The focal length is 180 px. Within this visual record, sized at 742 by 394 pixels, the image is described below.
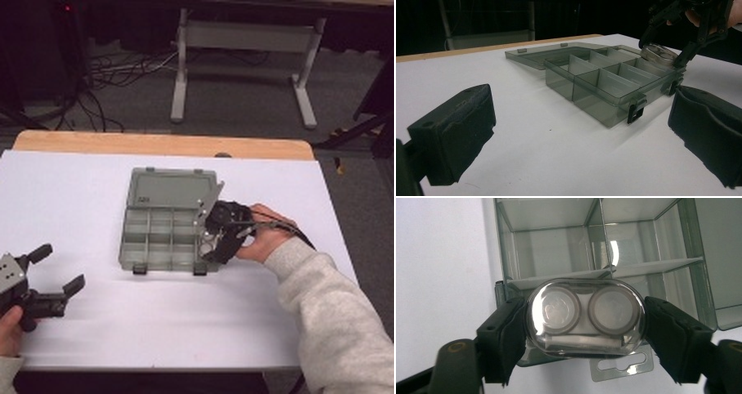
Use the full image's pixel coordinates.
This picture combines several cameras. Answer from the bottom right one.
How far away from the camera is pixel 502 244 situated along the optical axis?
105mm

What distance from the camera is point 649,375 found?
0.493 feet

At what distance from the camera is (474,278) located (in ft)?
0.457

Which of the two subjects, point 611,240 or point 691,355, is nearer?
point 691,355

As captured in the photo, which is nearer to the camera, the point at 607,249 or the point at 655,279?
the point at 607,249

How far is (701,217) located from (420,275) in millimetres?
240

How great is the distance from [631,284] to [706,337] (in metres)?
0.095

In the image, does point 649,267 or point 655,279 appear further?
point 655,279

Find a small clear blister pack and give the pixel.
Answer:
[585,318]

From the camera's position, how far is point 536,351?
0.329 ft

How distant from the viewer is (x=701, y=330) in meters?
0.061

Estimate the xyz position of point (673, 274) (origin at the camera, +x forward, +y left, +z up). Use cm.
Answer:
(15.2, -9.0, 1.9)

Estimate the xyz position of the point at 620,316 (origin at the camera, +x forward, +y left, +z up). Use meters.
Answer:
(0.077, -0.023, -0.009)

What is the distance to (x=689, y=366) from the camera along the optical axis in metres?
0.065

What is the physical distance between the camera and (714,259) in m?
0.158

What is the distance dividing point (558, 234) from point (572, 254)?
2.1cm

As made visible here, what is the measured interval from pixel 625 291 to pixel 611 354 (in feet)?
0.093

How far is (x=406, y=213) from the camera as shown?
0.137m
